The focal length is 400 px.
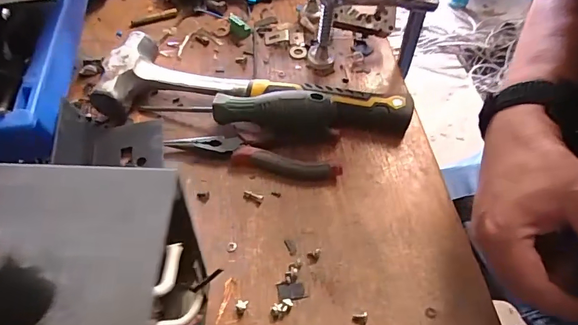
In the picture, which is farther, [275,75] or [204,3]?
[204,3]

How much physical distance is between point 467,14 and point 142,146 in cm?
138.2

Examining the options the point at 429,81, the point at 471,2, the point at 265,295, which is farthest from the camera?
the point at 471,2

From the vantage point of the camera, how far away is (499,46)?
135.8cm

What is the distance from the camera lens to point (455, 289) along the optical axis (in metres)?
0.312

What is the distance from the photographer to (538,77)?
29.0 cm

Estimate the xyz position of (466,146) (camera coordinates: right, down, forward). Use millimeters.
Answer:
(510, -46, 1164)

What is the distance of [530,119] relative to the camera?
269 millimetres

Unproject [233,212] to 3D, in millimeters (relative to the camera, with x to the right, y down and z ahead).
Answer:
(-47, 42, 340)

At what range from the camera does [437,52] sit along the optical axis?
1337 millimetres

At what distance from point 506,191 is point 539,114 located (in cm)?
6.0

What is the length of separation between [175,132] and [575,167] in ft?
1.044

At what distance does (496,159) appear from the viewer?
27.5cm

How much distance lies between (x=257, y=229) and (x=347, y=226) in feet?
0.246

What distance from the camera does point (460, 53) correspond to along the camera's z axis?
4.412ft

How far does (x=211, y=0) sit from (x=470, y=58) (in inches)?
43.78

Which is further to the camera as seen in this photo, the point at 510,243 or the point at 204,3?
the point at 204,3

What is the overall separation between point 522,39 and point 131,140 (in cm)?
34.7

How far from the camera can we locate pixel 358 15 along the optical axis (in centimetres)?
42.2

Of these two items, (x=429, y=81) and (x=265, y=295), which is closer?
(x=265, y=295)

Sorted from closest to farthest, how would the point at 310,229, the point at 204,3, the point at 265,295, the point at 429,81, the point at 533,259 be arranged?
the point at 533,259 → the point at 265,295 → the point at 310,229 → the point at 204,3 → the point at 429,81

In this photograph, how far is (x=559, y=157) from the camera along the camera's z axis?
251 mm

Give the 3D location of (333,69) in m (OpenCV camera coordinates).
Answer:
(0.048, -0.100, 0.435)
